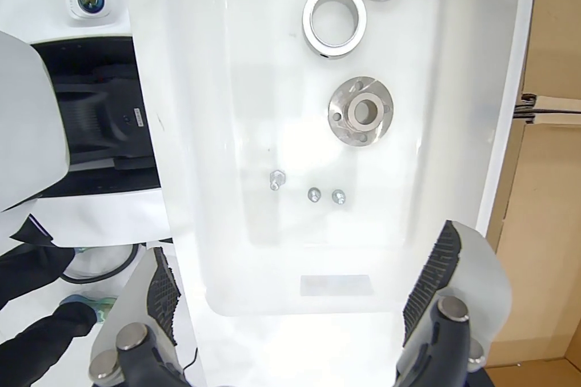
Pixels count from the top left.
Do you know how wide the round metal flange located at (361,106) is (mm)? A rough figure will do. about 56mm
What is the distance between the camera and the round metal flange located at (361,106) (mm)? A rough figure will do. about 233mm
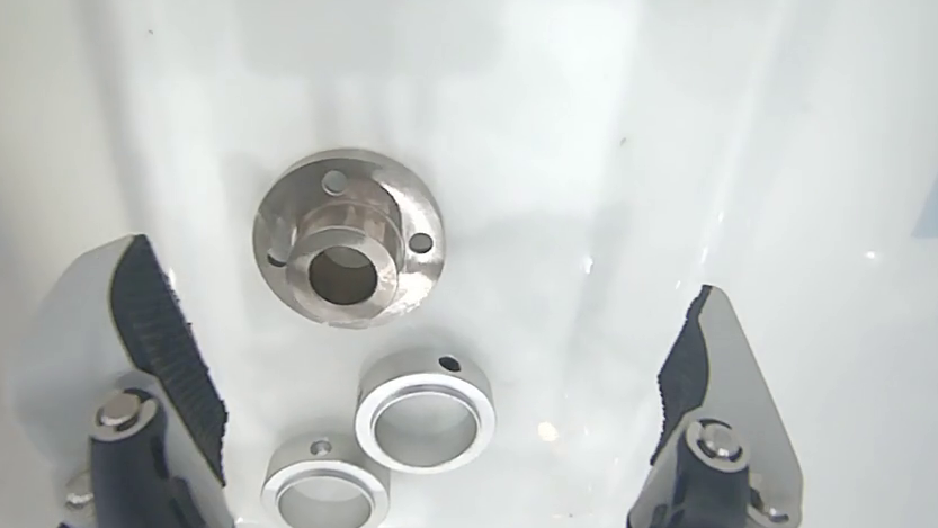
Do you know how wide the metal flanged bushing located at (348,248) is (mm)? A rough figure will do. about 55mm
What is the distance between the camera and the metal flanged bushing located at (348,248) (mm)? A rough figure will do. about 147mm
